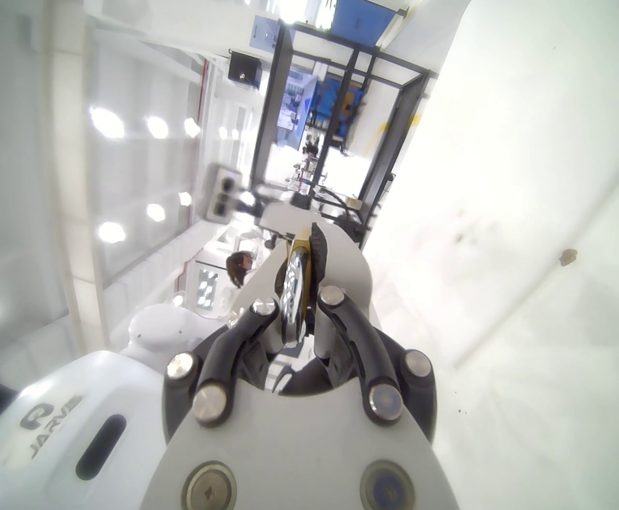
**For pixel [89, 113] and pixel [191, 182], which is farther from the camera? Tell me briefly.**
For pixel [89, 113] versus pixel [191, 182], the deeper object is pixel [191, 182].

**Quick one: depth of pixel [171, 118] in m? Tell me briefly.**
The range from the camera to pixel [171, 118] is 4.31 m.

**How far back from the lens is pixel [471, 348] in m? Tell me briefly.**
In camera coordinates, pixel [471, 348] has a depth of 0.23 m.

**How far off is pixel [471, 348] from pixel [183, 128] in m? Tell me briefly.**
Pixel [183, 128] and pixel [471, 348] are 5.73 m apart.

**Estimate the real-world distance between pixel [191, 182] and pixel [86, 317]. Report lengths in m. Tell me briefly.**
The actual distance between pixel [191, 182] and pixel [86, 317] is close to 3.28 m.

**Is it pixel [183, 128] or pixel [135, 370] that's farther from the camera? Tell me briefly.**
Of pixel [183, 128] and pixel [135, 370], the camera is farther from pixel [183, 128].

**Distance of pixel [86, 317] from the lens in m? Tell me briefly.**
In camera coordinates, pixel [86, 317] has a depth of 3.61 m.

